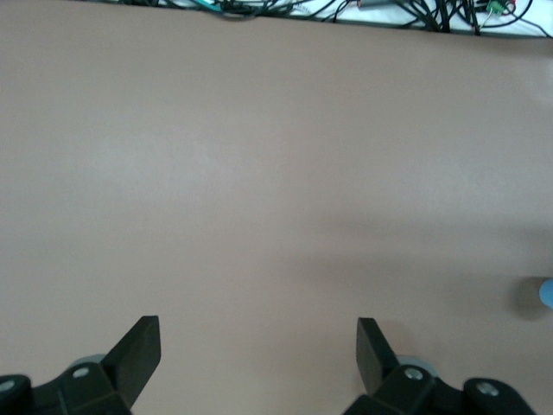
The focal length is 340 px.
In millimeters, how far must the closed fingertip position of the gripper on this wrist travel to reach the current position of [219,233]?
469

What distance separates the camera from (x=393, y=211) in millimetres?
620

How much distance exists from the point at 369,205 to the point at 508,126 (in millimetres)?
294

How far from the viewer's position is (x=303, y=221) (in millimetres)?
621

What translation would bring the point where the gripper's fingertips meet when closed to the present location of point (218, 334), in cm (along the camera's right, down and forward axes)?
(-10.5, 17.1, 46.9)

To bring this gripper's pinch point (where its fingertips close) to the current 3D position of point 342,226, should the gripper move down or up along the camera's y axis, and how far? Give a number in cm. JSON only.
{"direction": "up", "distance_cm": 3.3}

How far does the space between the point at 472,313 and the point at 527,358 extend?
0.458ft

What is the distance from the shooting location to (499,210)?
62.0 cm

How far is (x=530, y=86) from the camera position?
0.607 meters

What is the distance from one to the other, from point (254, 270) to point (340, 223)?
0.183 m

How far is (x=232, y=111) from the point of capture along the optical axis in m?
0.609

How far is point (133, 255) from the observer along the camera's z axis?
62.4 cm

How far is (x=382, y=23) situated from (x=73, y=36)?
0.559m

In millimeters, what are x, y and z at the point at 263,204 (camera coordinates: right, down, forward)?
(-28, -12, 619)

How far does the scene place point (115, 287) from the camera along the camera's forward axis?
627 millimetres

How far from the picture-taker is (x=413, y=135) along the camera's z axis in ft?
2.007

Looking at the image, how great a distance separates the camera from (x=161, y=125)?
0.610 metres

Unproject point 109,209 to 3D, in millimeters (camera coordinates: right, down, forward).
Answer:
(-315, -3, 618)

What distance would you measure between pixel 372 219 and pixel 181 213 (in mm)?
354

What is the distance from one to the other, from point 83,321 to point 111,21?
55.7 centimetres

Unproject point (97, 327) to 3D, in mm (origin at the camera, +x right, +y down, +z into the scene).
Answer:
(-346, 221, 632)

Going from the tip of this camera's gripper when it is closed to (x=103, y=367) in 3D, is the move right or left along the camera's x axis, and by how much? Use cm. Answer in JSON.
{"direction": "left", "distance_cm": 5.0}
